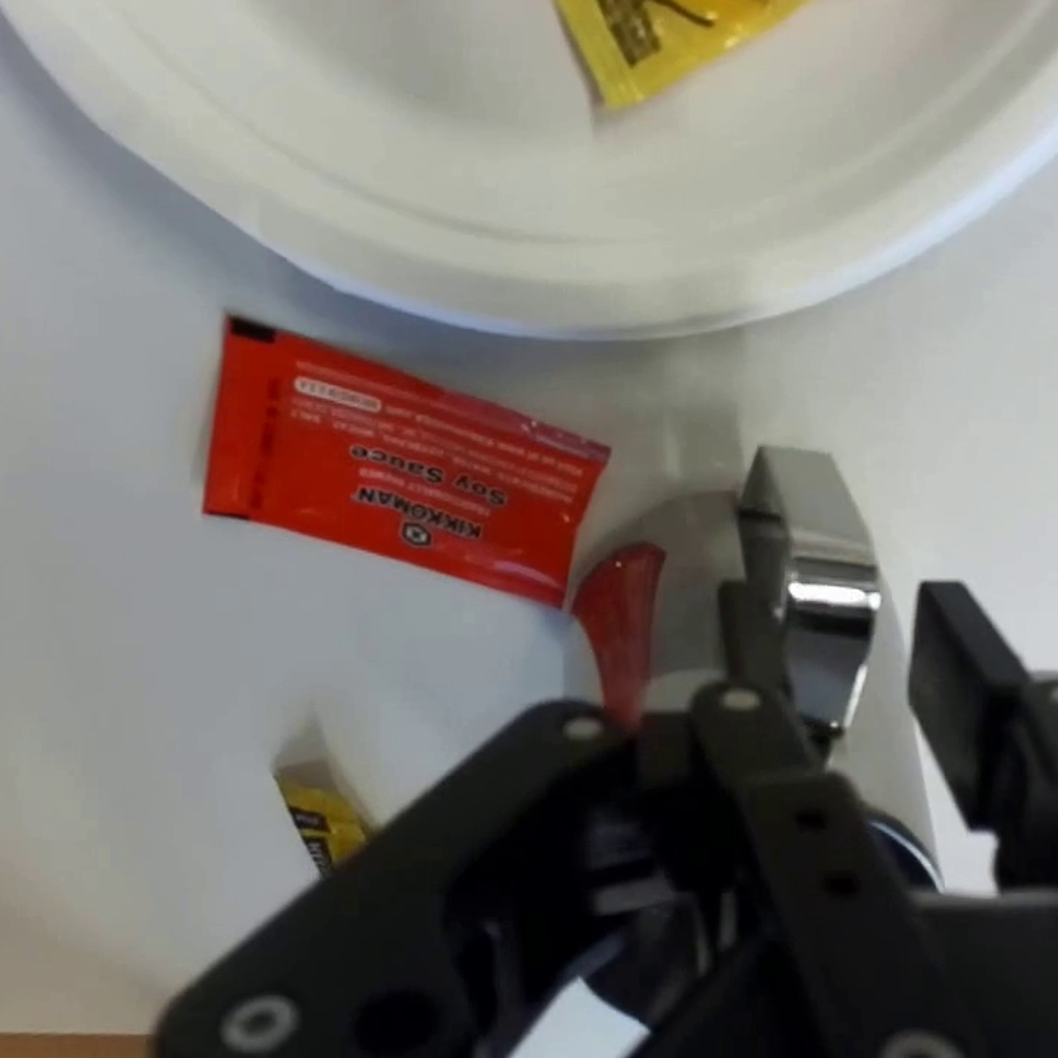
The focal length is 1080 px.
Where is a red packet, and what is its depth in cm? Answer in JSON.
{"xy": [362, 457], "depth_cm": 24.1}
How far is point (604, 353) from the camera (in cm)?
23.0
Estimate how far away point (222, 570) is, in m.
0.260
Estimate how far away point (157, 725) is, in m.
0.284
